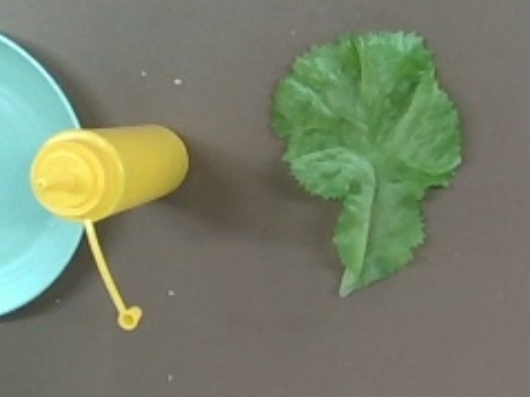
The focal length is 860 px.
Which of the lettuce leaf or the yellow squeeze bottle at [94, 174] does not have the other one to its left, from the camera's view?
The yellow squeeze bottle.
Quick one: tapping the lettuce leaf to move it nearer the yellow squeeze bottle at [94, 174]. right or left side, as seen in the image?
Right.
